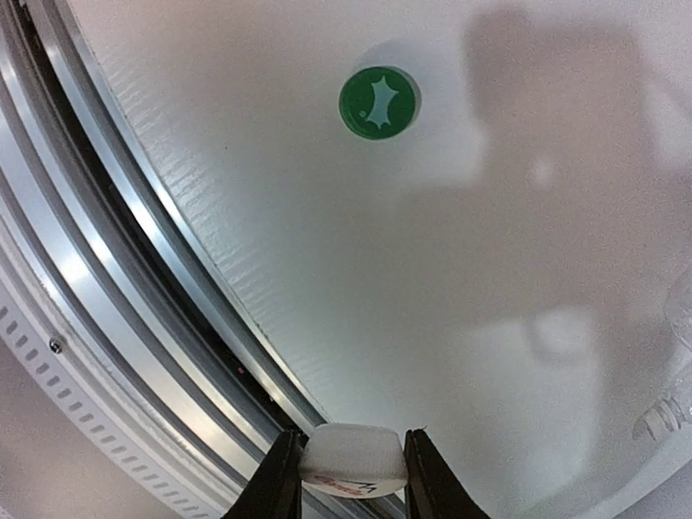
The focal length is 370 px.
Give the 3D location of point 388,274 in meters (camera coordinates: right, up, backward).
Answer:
(0.019, -0.007, -0.171)

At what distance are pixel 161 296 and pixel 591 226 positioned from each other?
231mm

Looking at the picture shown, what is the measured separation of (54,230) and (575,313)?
11.55 inches

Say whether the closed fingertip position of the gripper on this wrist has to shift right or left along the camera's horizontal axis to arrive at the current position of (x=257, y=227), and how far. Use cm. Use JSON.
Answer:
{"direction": "left", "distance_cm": 4.1}

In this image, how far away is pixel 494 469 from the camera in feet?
0.768

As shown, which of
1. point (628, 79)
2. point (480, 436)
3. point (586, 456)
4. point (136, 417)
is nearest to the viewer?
point (628, 79)

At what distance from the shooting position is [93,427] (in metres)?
0.193

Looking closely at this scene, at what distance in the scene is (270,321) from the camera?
175mm

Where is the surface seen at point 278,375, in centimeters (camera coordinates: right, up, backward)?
(-3.8, -6.5, -19.4)

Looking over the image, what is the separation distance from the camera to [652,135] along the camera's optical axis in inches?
6.08

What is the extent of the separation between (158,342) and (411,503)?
0.500ft

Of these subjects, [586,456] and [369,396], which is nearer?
[369,396]

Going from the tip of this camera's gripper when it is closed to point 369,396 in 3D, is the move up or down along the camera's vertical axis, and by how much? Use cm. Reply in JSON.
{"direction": "down", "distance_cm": 2.4}

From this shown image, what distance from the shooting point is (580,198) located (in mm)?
165

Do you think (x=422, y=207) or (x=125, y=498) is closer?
(x=422, y=207)

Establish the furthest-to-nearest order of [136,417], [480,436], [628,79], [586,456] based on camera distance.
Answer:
[586,456] → [480,436] → [136,417] → [628,79]

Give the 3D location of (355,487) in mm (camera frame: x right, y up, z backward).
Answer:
(2, -60, -84)

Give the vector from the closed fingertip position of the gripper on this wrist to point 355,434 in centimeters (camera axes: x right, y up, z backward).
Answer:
(0.1, 0.7, 0.5)

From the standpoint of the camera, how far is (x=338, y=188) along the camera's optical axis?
0.509 ft

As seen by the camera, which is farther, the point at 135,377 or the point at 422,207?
the point at 135,377

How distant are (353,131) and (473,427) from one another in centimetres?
19.3

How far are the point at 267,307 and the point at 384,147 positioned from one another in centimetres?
9.1

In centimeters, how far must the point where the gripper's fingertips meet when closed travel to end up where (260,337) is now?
9.7

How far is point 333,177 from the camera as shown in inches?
6.04

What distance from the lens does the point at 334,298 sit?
17.3cm

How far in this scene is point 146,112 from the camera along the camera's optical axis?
0.136 meters

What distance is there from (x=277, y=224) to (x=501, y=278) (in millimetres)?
113
